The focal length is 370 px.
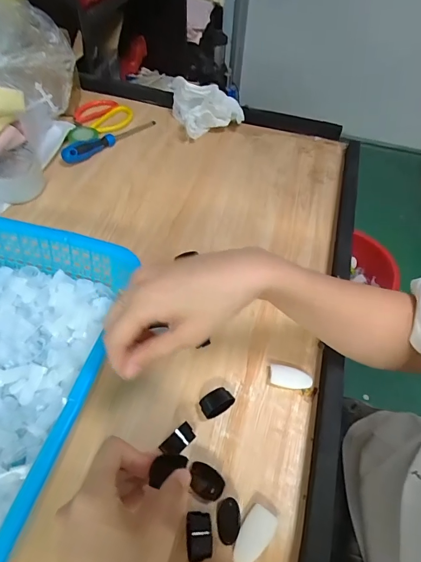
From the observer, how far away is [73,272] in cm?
43.4

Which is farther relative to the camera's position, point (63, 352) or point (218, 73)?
point (218, 73)

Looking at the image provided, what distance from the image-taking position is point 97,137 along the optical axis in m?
0.666

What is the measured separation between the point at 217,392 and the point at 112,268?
6.93 inches

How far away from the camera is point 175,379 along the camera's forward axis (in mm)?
384

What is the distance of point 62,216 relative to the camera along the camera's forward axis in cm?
52.9

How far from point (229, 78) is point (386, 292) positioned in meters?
1.487

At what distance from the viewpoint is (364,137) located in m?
1.991

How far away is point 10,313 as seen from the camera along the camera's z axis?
41.3cm

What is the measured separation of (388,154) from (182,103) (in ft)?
5.545

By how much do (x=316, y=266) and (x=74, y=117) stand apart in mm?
544

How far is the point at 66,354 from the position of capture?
1.254 feet

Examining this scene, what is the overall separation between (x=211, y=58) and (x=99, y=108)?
97.1 cm

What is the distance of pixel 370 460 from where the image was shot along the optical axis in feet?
1.275

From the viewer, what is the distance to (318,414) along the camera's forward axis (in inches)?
15.05

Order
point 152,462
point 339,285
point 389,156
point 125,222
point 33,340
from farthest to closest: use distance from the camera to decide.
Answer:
point 389,156, point 125,222, point 33,340, point 339,285, point 152,462

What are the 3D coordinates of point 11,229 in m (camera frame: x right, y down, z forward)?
(-0.231, -0.060, 0.426)

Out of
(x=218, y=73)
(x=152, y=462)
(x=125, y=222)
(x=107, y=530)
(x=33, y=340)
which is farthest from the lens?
(x=218, y=73)

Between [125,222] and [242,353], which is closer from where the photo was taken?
[242,353]

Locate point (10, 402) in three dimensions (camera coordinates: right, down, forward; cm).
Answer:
(-19.7, 11.9, 36.1)

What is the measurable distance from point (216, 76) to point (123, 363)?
1468 mm

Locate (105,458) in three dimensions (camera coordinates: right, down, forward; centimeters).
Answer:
(-7.1, 12.0, 24.9)
